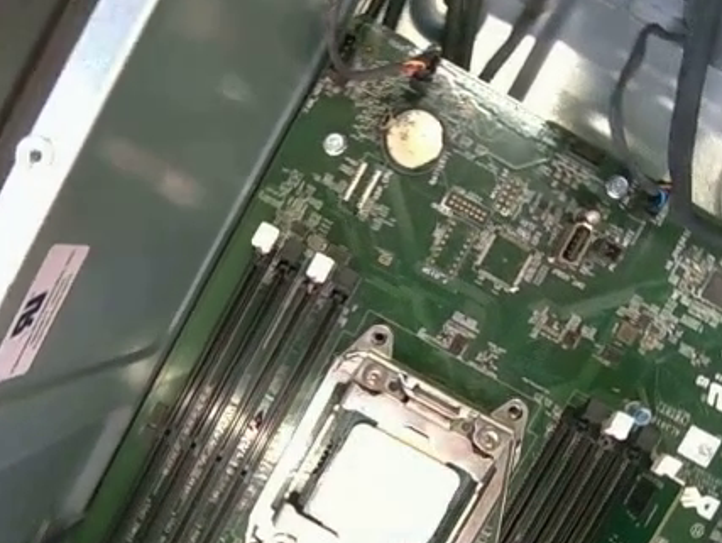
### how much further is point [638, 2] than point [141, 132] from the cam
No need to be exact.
12 centimeters

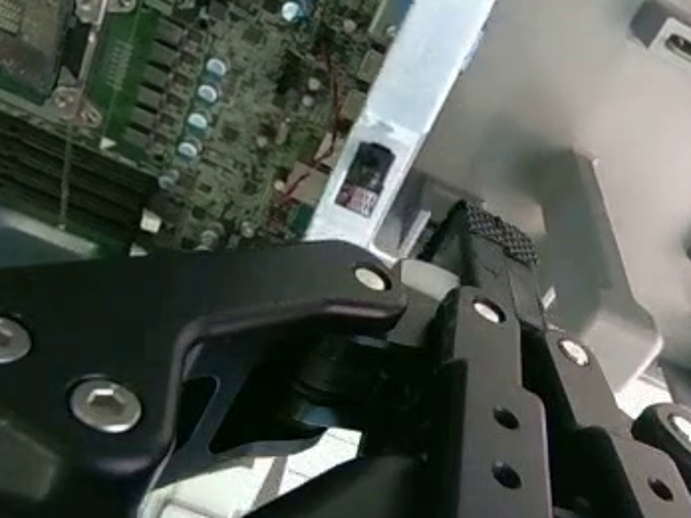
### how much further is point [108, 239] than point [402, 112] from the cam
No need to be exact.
21 centimeters

